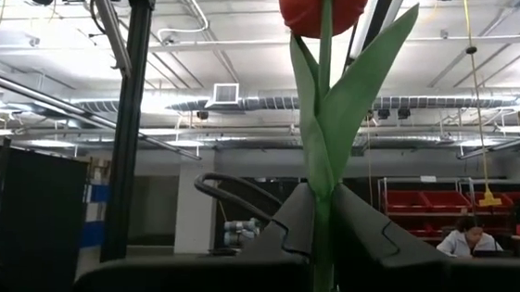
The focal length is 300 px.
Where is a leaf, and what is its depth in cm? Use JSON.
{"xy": [346, 105], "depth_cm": 10.8}
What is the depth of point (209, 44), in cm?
321.4
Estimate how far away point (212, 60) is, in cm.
369.6
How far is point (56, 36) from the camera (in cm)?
311.5
